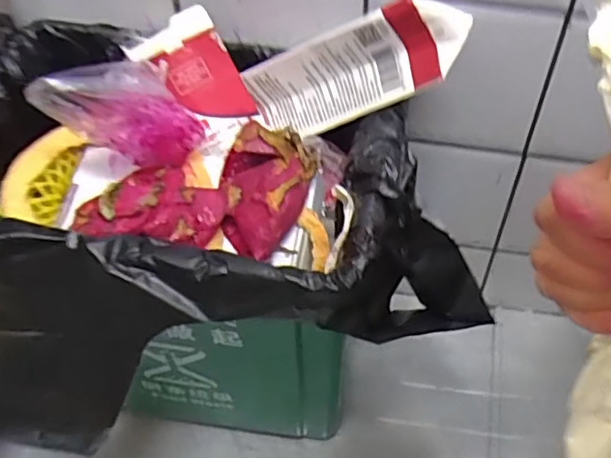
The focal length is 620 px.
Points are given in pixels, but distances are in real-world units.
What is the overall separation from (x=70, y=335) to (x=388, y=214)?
8.43 inches

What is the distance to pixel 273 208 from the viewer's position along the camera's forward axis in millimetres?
438

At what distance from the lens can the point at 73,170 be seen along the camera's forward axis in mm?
515

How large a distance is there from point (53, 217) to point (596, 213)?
0.42m

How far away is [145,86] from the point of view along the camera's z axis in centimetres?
45.4

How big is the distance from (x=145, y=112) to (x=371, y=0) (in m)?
0.18

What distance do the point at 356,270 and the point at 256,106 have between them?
0.671 feet

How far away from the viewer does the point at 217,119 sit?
0.50m

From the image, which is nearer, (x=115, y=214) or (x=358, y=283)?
(x=358, y=283)

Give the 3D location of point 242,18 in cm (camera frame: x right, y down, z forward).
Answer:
(-4.9, -16.8, 50.1)

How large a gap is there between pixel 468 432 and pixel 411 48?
424 mm

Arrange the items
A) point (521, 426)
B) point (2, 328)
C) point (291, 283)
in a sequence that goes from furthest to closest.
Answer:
1. point (521, 426)
2. point (2, 328)
3. point (291, 283)

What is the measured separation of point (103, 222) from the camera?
436 mm

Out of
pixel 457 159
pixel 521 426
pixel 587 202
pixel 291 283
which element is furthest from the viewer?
pixel 521 426

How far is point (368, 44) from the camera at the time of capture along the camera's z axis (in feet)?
1.48

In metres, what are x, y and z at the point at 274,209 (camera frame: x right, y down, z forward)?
(-0.020, -0.014, 0.438)

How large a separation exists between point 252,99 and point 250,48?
0.04 meters

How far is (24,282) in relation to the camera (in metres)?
0.41

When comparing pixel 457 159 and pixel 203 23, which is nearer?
pixel 203 23

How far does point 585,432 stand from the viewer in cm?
26.6

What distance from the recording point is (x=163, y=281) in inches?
15.24

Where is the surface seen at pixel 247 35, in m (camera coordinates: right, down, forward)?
(-0.046, -0.159, 0.515)

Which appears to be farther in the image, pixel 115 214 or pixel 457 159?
pixel 457 159
